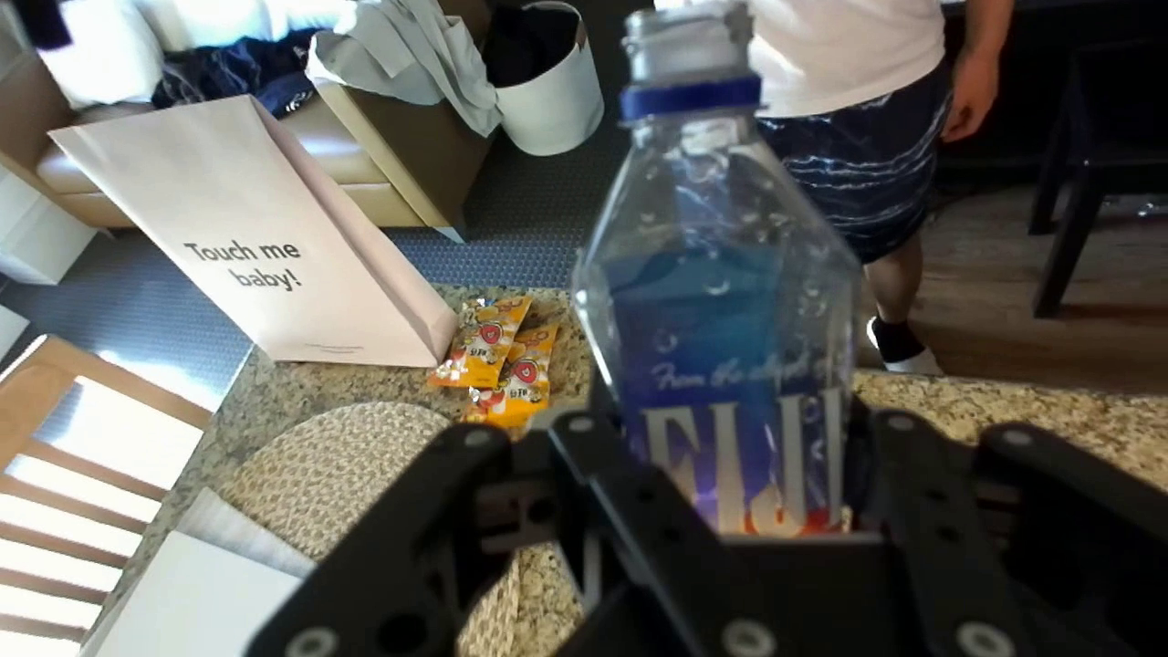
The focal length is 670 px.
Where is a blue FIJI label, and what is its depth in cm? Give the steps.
Location: (732, 416)
Edges: (621, 404), (818, 385)
Apparent span = sqrt((818 - 621)^2 + (404 - 385)^2) = 198 px
True span: about 3.8 cm
Distance = focal length * true span / apparent span = 670 * 3.8 / 198 = 12.9 cm
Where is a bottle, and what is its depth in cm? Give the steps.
Location: (715, 276)
Edges: (580, 256), (859, 277)
Apparent span = sqrt((859 - 580)^2 + (277 - 256)^2) = 280 px
True span: about 5.4 cm
Distance = focal length * true span / apparent span = 670 * 5.4 / 280 = 12.9 cm
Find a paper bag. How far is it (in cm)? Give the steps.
Location: (204, 170)
Edges: (147, 113), (399, 365)
Apparent span = sqrt((399 - 147)^2 + (365 - 113)^2) = 356 px
True span: about 29.4 cm
Distance = focal length * true span / apparent span = 670 * 29.4 / 356 = 55.3 cm
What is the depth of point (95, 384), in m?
0.808
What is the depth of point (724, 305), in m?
0.126
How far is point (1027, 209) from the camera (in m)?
1.689
